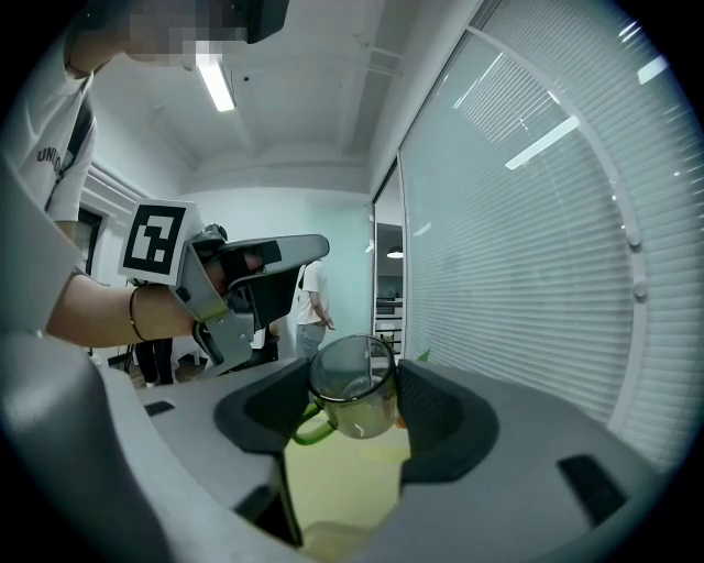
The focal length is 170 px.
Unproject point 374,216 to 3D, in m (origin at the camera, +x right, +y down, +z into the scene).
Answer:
(0.235, -0.744, 1.860)

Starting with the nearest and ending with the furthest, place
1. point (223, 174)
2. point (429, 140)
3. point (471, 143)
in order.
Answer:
point (471, 143), point (429, 140), point (223, 174)

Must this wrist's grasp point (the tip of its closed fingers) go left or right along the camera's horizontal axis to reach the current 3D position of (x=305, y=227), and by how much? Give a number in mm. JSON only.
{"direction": "left", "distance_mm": 545}

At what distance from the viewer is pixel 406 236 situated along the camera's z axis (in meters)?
1.09

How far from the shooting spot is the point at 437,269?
77.4cm

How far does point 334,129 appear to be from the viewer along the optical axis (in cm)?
168.9

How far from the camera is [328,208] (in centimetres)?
182.7

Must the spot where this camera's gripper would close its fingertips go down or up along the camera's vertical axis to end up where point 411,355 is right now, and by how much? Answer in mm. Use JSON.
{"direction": "down", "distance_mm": 430}

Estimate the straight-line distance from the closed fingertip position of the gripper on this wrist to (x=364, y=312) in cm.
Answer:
175.9

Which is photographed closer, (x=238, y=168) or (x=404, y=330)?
(x=404, y=330)

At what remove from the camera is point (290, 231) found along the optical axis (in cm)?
175.0

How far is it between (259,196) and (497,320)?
236.4 cm

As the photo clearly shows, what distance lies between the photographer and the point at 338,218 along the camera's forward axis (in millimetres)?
1832

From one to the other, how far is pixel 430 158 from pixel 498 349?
97.6 cm

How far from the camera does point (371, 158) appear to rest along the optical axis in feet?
5.98

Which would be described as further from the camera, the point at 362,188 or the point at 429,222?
the point at 362,188

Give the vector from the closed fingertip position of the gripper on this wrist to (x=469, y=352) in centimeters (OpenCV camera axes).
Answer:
(45.9, 23.5, 44.0)

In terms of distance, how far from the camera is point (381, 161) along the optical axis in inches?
58.69

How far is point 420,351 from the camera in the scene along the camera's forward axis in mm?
880

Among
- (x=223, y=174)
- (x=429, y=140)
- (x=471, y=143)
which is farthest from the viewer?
(x=223, y=174)

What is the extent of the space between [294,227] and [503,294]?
1.88 m

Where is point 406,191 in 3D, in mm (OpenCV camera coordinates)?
(368, -622, 1067)

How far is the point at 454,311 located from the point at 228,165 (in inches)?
115.38

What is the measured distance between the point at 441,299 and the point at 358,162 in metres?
2.11

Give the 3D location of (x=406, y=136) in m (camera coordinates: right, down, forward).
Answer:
(0.392, -1.077, 0.991)

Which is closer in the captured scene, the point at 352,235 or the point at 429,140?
the point at 429,140

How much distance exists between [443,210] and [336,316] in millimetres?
1450
